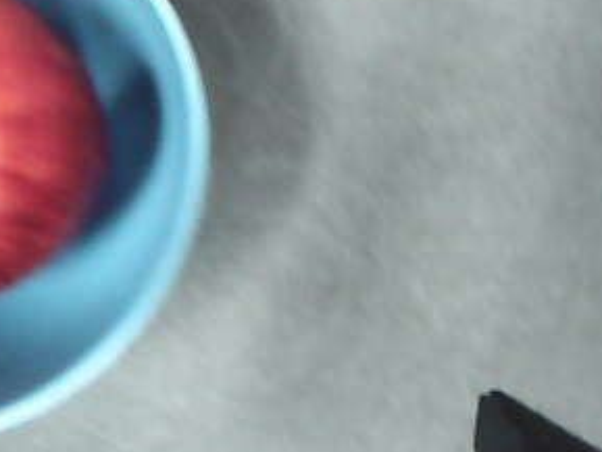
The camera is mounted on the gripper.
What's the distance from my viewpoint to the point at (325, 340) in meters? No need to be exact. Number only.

0.24

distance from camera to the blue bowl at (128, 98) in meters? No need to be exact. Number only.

0.23

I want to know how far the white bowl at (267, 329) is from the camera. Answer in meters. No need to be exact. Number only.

not in frame

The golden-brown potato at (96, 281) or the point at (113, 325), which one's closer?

no golden-brown potato in this image

